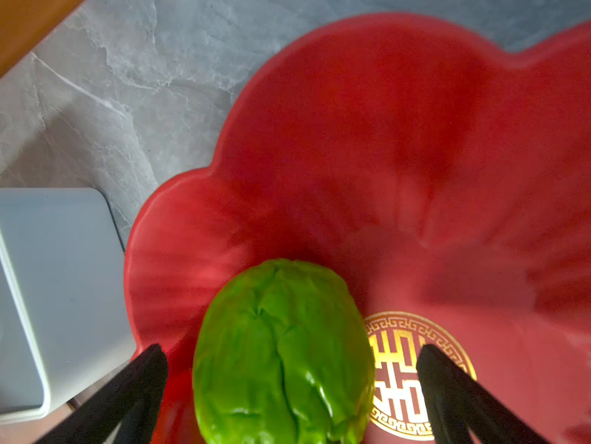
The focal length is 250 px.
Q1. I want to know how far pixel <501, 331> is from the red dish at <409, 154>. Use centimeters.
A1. 8 centimeters

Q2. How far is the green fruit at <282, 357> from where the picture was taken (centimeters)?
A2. 8 centimeters

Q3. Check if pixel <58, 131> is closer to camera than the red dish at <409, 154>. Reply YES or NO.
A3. NO

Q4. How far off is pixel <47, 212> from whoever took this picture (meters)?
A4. 0.15 meters

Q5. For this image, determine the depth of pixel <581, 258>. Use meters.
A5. 0.08 meters

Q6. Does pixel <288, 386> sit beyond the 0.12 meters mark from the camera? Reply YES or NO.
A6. NO

